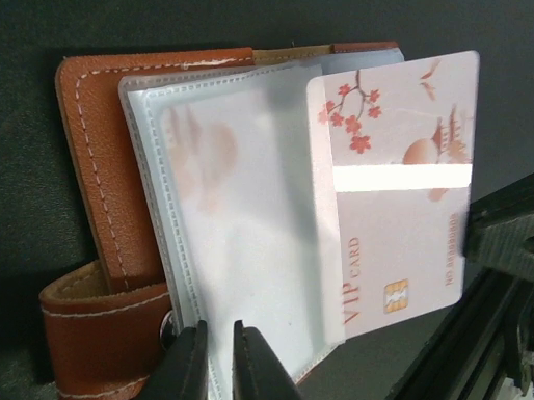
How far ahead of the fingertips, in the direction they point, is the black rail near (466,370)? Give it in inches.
It's 4.3 in.
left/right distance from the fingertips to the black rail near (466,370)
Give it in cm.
Should be 15.1 cm to the right.
